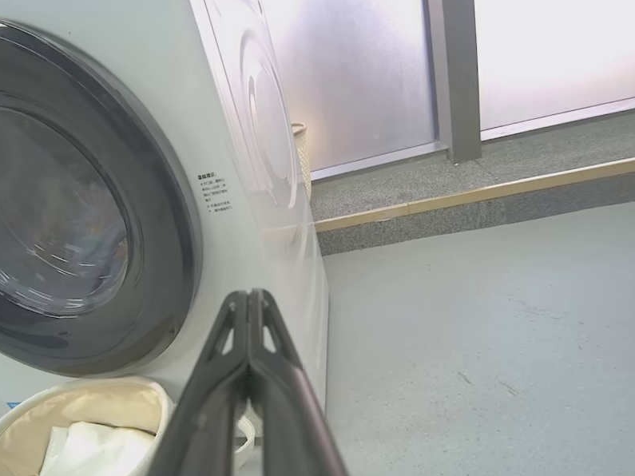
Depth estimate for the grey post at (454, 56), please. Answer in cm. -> 122.2 centimeters
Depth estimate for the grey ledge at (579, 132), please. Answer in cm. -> 134.1 centimeters
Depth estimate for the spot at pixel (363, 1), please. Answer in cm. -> 121.2 centimeters
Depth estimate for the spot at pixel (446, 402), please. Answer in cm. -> 68.3 centimeters
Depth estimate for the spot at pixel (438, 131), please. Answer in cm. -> 140.6 centimeters
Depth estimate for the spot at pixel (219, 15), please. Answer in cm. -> 42.8 centimeters
